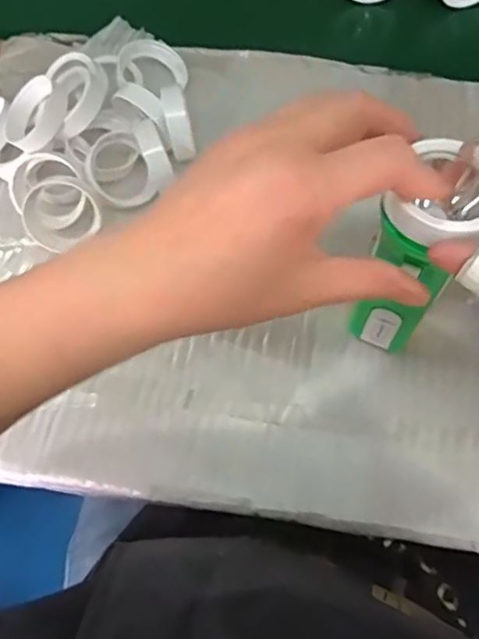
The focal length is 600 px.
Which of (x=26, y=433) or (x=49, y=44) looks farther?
(x=49, y=44)

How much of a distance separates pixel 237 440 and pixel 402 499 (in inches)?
4.33

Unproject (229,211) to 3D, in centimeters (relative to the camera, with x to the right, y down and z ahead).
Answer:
(-0.4, -4.1, 22.7)

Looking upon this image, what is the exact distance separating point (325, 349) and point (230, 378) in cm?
6.8

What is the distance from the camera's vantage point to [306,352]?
41.3 centimetres

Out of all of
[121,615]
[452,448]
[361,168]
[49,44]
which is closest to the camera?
[361,168]

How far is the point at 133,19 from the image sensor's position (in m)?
1.016

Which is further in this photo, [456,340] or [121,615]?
[456,340]

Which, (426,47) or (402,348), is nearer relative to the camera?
(402,348)

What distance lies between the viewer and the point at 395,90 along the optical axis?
0.474 meters

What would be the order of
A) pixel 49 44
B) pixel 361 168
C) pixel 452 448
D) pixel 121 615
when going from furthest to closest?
pixel 49 44
pixel 452 448
pixel 121 615
pixel 361 168

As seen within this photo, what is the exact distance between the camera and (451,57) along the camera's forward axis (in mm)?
530

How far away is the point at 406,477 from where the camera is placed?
0.384m

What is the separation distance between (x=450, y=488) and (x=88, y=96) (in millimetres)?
354

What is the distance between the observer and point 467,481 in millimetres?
379

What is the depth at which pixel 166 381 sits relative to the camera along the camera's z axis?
40.8 centimetres

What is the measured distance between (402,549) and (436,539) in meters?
0.072

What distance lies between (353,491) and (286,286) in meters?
0.194

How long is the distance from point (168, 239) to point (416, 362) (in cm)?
23.3

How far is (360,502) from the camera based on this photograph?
38.3cm

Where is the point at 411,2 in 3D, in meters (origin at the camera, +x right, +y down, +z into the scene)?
(0.150, -0.276, 0.508)

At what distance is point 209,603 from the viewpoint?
25.3cm

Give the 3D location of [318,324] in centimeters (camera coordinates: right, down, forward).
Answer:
(5.5, 0.3, 41.7)
